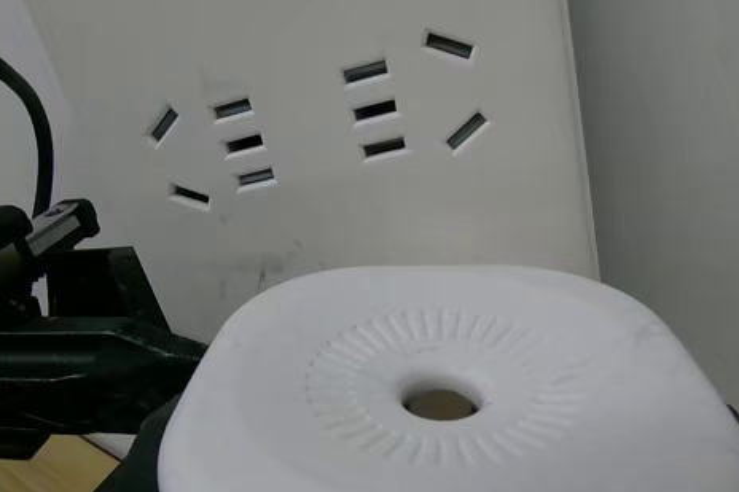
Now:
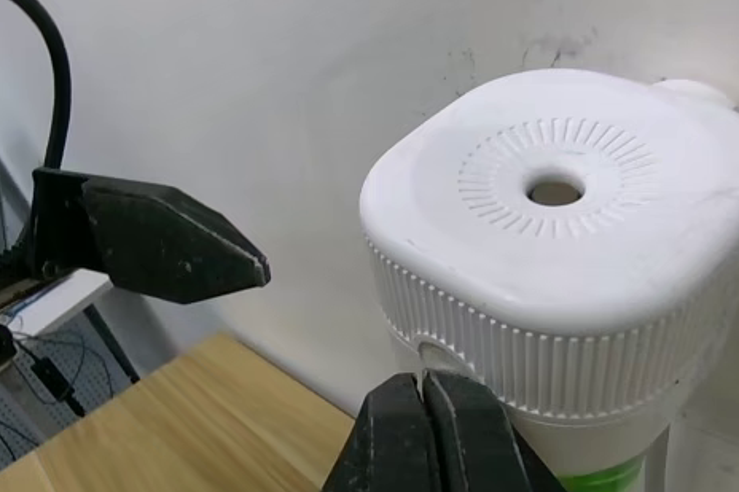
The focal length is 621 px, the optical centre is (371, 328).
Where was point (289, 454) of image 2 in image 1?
out of view
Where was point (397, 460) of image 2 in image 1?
on the gripper
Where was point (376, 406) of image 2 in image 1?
on the gripper
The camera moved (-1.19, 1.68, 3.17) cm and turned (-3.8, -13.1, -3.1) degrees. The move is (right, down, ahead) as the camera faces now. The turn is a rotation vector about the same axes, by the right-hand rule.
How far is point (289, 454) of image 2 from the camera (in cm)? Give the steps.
Match in image 1: out of view, so can't triangulate
Estimated depth ≈ 42.1 cm
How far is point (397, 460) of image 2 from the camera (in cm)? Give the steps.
Match in image 1: it moves with the camera, so can't triangulate
Estimated depth ≈ 6.9 cm
